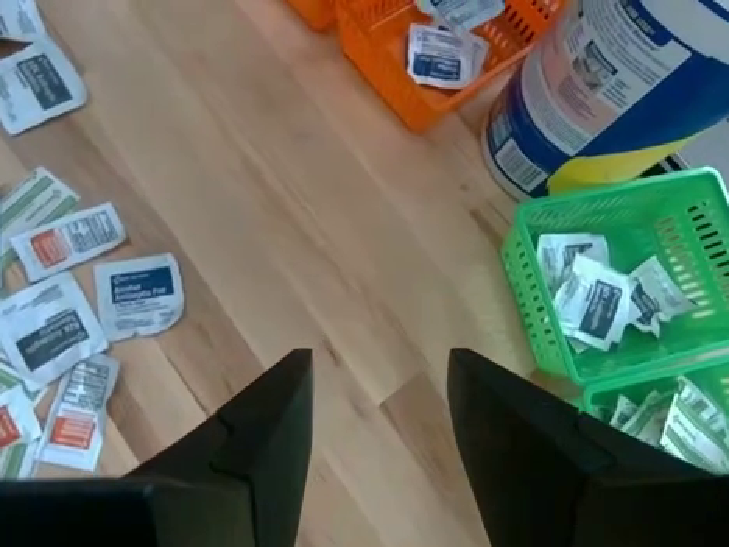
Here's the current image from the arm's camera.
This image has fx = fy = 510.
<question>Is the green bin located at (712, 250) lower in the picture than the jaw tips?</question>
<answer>No.</answer>
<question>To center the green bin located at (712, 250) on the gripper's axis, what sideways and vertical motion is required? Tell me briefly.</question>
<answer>Move 24.4 cm to the right and 4.3 cm down.</answer>
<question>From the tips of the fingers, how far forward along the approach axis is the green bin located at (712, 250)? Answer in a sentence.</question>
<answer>Along the gripper's pointing direction, the green bin located at (712, 250) lies ahead of the fingertips by 22.9 cm.</answer>
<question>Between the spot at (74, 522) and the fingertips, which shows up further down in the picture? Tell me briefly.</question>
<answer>In the picture, the spot at (74, 522) appears further down.</answer>
